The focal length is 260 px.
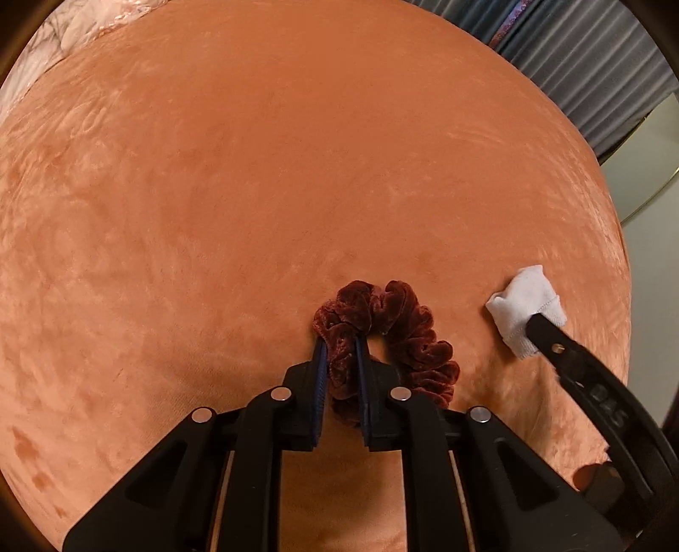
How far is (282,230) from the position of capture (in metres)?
0.148

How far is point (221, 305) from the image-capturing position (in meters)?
0.126

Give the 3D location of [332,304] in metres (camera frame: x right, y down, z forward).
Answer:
(-0.004, 0.014, 0.130)

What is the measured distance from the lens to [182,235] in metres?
0.131

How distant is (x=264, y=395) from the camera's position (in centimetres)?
7.4

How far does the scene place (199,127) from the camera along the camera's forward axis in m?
0.158

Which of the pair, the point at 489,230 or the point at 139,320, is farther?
the point at 489,230

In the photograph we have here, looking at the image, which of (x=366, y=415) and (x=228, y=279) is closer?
(x=366, y=415)

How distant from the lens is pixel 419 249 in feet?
0.554

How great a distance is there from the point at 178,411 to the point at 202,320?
51mm

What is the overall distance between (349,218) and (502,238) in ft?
0.470

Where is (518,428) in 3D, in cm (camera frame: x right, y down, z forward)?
(14.2, 12.2, 14.6)

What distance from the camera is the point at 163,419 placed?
3.80 inches

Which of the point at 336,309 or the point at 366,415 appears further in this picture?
the point at 336,309

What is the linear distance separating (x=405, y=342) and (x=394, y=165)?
137 millimetres

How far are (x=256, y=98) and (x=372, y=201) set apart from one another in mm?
143

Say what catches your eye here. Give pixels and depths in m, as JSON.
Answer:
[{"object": "dark red velvet scrunchie", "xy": [398, 335], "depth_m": 0.129}, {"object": "orange bedspread", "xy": [254, 190], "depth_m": 0.152}, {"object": "sock", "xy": [523, 308], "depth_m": 0.145}]

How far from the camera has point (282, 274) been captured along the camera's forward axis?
0.140 m
